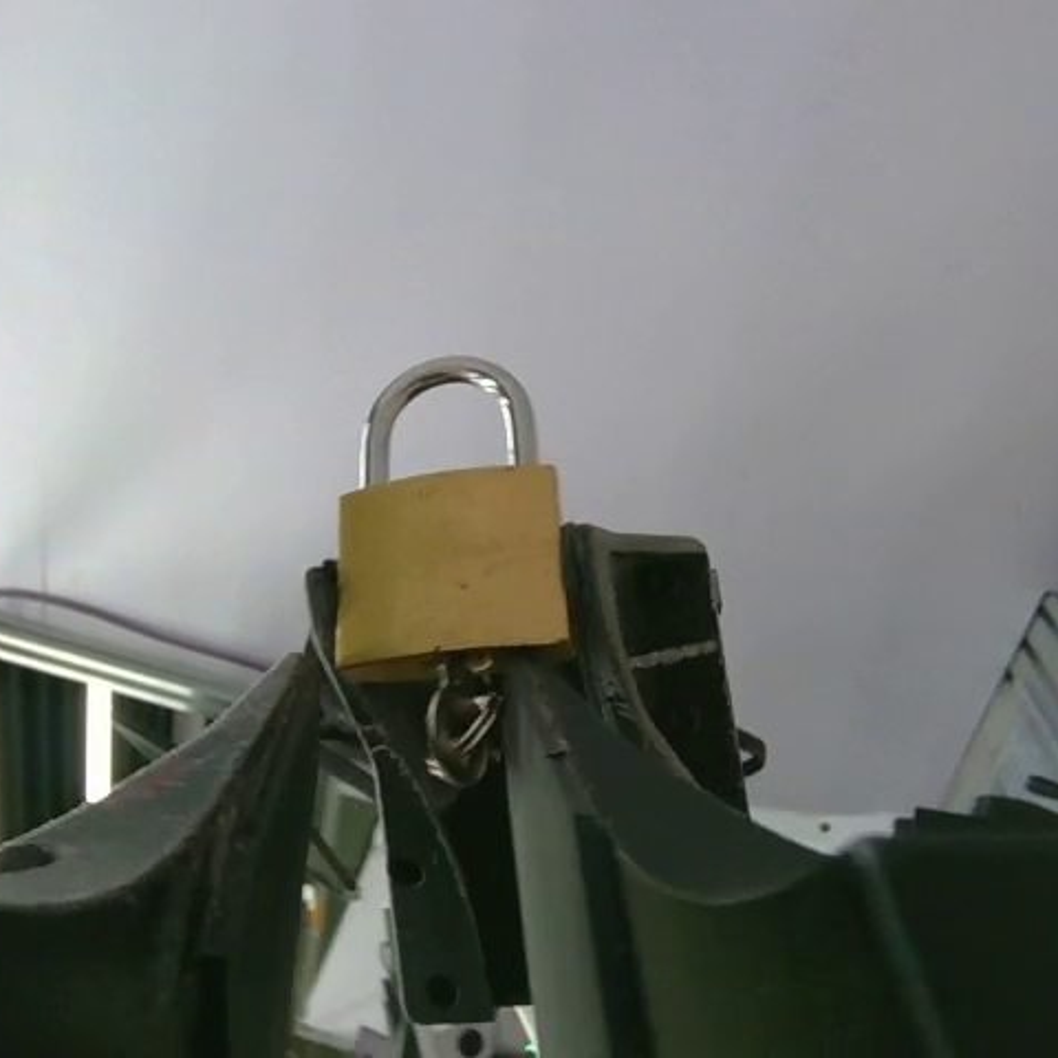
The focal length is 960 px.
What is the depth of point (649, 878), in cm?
6.3
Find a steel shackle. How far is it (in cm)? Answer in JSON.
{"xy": [523, 452], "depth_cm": 16.5}
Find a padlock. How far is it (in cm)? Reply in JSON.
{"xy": [452, 585], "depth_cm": 14.7}
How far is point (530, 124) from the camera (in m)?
0.658
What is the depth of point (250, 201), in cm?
72.3
